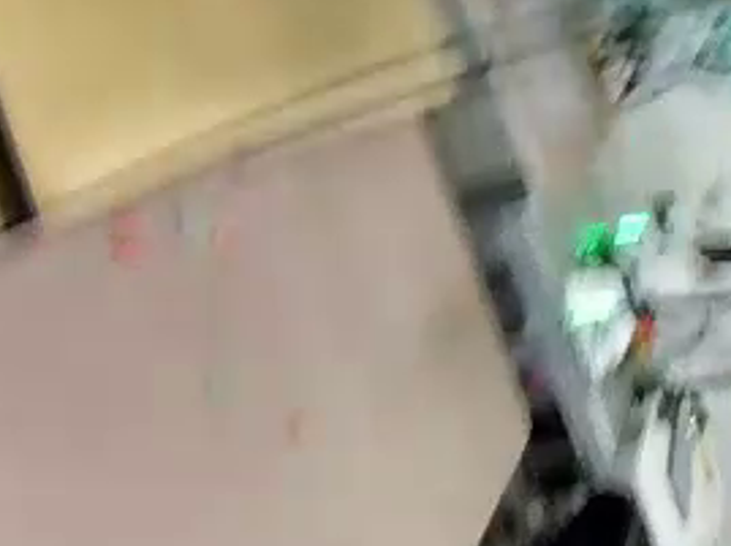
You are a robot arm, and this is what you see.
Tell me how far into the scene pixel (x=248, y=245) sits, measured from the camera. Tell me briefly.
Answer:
25.7 inches.
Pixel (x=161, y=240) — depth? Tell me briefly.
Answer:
It's about 22.3 inches away.
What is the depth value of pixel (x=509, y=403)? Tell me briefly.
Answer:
Its depth is about 40.7 inches.
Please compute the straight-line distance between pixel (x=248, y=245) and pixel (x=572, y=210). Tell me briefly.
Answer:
I'd say 71.6 inches.
